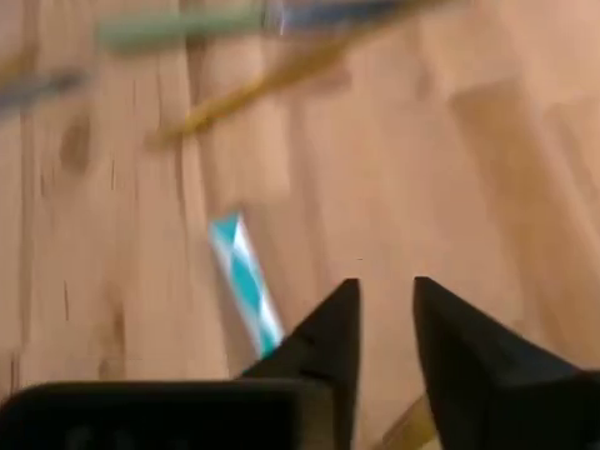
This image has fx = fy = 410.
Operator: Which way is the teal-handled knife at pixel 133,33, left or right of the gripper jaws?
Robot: left
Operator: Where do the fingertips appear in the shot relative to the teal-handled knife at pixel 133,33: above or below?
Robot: below
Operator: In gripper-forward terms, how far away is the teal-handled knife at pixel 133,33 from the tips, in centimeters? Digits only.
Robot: 15.9
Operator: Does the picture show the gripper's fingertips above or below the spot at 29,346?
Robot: above
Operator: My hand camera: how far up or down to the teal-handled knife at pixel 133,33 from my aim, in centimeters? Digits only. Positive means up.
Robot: +7.8
